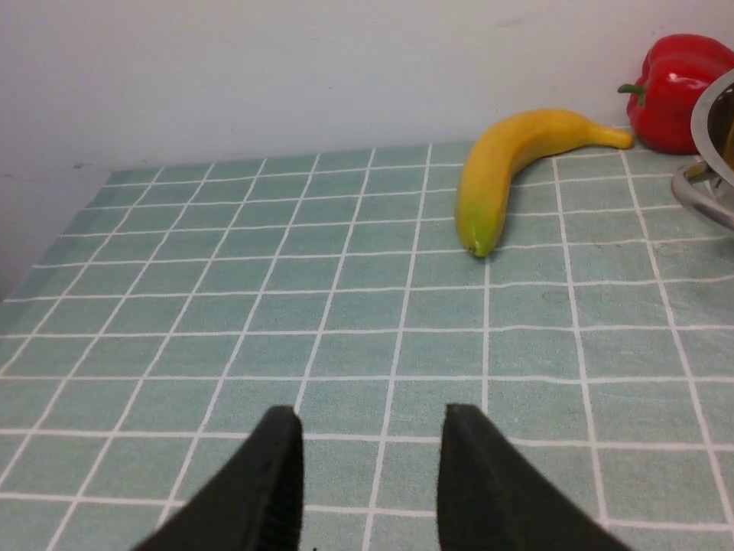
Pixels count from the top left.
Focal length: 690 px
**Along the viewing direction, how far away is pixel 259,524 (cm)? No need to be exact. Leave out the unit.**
8

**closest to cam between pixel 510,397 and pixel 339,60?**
pixel 510,397

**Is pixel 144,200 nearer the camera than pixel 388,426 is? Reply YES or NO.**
NO

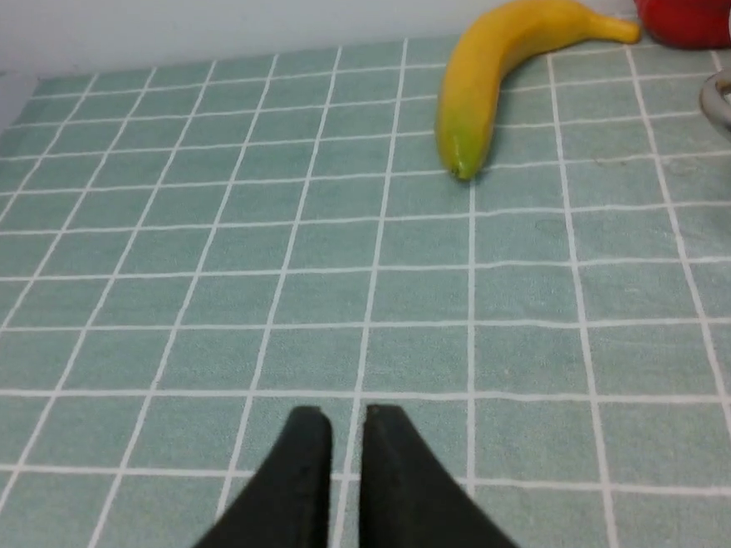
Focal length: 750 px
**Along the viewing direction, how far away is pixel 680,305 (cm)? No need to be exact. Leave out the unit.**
32

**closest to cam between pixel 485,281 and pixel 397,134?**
pixel 485,281

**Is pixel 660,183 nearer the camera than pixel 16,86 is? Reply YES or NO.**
YES

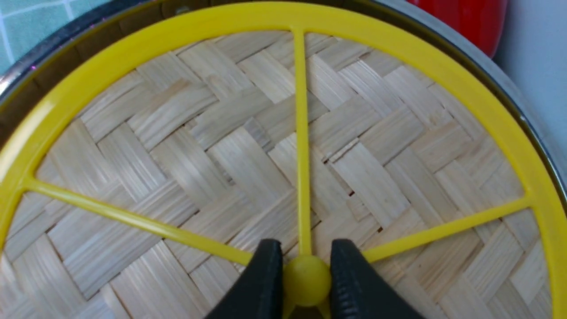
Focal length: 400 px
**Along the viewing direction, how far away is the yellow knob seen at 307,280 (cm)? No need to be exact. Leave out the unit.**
11

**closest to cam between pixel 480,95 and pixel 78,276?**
pixel 78,276

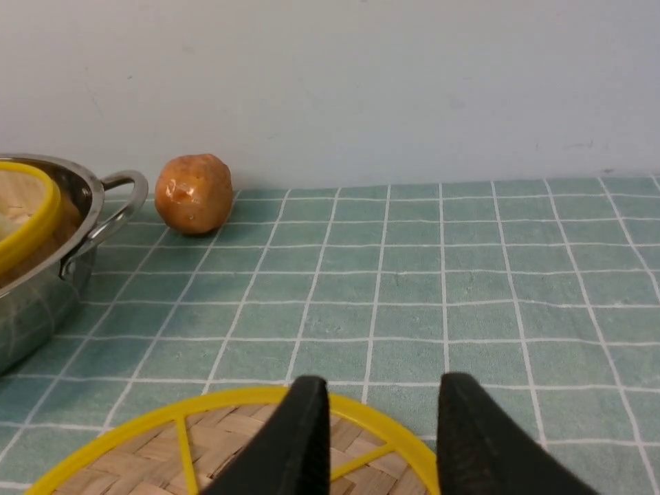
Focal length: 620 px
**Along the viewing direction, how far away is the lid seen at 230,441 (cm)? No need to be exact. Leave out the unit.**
30

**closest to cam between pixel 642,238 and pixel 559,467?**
pixel 559,467

